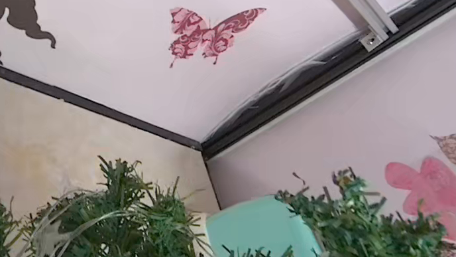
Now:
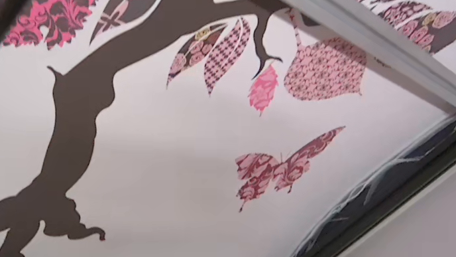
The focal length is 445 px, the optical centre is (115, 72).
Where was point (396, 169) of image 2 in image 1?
[308, 70]
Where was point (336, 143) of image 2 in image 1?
[257, 24]
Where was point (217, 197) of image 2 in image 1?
[151, 44]
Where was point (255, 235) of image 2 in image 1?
[181, 96]
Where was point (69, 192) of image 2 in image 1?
out of view
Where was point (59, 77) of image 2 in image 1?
out of view
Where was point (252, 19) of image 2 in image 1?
out of view
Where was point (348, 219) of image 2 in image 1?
[262, 107]
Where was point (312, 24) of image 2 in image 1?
out of view
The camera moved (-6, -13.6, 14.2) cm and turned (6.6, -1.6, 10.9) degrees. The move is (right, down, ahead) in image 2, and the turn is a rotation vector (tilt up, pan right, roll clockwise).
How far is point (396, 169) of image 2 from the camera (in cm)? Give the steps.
Same point in image 1: (308, 70)
Lens distortion: small, but non-square pixels can throw off triangulation
Depth by eye ≈ 78.0 cm
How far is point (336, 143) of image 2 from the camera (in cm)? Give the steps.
Same point in image 1: (257, 24)
Lens distortion: small, but non-square pixels can throw off triangulation
Depth by eye ≈ 65.9 cm
